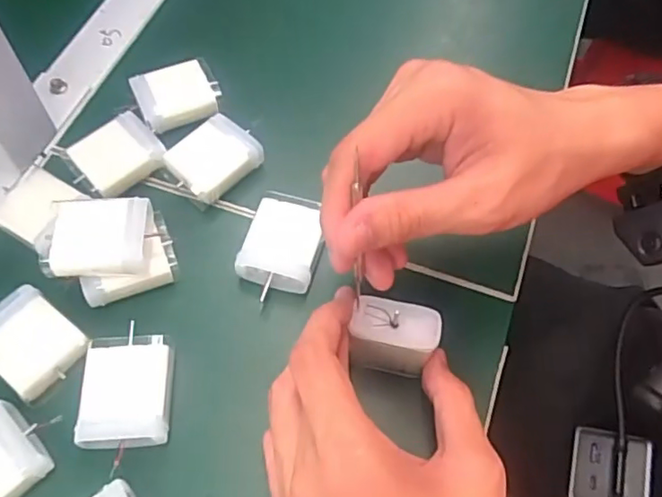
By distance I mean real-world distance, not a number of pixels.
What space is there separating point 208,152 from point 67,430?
0.561 feet

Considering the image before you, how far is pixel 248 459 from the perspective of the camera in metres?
0.29

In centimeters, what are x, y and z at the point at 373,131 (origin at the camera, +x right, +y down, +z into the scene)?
(1.7, -4.6, 23.6)

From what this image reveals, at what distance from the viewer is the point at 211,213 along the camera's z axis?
0.36 m

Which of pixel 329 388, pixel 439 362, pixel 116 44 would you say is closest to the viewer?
pixel 329 388

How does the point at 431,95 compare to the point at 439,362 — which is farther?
the point at 439,362

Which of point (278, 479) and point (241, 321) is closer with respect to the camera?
point (278, 479)

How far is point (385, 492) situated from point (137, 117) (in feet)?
0.89

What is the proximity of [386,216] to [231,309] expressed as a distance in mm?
129

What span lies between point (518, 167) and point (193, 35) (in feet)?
1.02

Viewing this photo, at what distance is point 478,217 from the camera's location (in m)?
0.24

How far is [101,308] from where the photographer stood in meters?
0.33

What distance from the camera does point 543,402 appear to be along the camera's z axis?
1.439 feet

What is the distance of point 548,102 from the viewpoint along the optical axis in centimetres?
26.7

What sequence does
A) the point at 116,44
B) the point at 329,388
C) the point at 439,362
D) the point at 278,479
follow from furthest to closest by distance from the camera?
the point at 116,44 → the point at 439,362 → the point at 278,479 → the point at 329,388

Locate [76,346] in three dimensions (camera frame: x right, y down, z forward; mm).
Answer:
(-128, 49, 301)

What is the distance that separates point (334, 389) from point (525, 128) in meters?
0.13

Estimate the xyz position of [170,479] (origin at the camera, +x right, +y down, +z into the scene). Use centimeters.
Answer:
(-7.6, 10.9, 28.4)

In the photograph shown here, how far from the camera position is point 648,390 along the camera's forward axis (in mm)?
370

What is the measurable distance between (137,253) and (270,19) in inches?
11.06

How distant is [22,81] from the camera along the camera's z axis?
0.35m

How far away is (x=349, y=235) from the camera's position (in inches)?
9.14

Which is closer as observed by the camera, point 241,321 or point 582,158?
point 582,158
